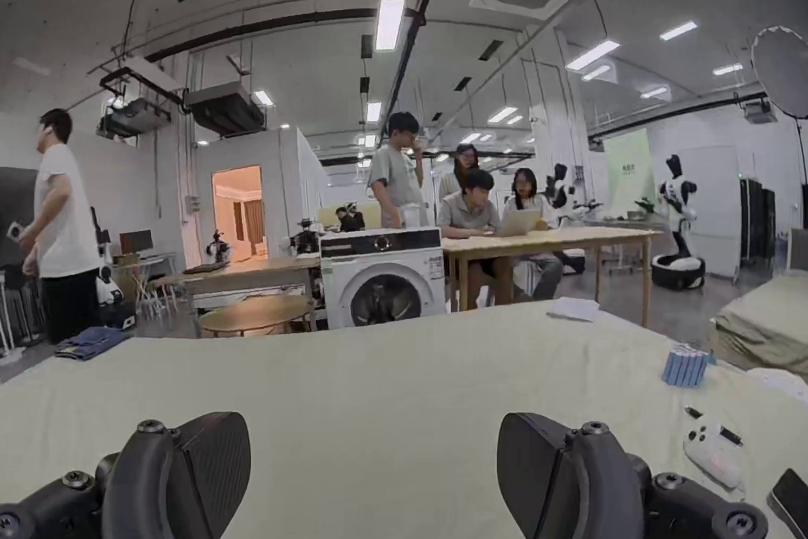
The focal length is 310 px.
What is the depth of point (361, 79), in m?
7.55
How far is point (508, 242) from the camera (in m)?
1.54
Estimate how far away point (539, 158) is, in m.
5.91
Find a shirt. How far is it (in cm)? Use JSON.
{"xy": [389, 167], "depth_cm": 199.8}
